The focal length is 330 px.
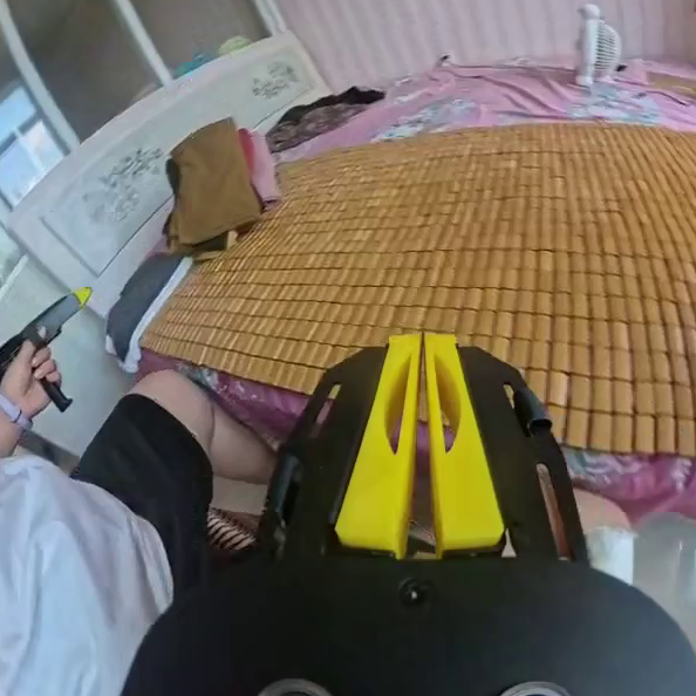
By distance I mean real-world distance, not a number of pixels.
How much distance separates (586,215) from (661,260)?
13.7 cm

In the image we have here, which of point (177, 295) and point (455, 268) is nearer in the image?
point (455, 268)

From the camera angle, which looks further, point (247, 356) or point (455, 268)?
point (247, 356)

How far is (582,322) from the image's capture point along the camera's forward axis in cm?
29.4

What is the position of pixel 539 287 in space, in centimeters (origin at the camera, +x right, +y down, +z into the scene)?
(22.7, -7.3, 34.4)

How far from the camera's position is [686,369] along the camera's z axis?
0.689 ft

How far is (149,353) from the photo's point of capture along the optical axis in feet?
2.277

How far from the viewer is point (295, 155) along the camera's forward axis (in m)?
1.068

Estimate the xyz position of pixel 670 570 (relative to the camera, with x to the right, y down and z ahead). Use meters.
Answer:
(0.619, 0.478, 0.356)

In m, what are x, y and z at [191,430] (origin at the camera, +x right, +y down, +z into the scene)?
(-0.249, 0.127, 0.489)

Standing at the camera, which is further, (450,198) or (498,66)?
(498,66)

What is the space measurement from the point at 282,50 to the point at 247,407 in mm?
1870

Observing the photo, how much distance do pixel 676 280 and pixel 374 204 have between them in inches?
21.27

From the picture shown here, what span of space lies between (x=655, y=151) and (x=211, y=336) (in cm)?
93.6

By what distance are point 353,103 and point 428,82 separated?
0.346m

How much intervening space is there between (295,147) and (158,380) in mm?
1019

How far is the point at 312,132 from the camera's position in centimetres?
113.1

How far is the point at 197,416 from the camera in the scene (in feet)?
1.736

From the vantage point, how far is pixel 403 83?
4.086 ft

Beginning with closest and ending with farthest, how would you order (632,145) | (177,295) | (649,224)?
1. (649,224)
2. (632,145)
3. (177,295)

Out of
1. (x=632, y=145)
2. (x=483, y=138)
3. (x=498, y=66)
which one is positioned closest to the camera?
(x=632, y=145)

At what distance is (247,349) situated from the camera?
1.684 ft

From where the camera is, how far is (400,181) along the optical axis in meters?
0.639
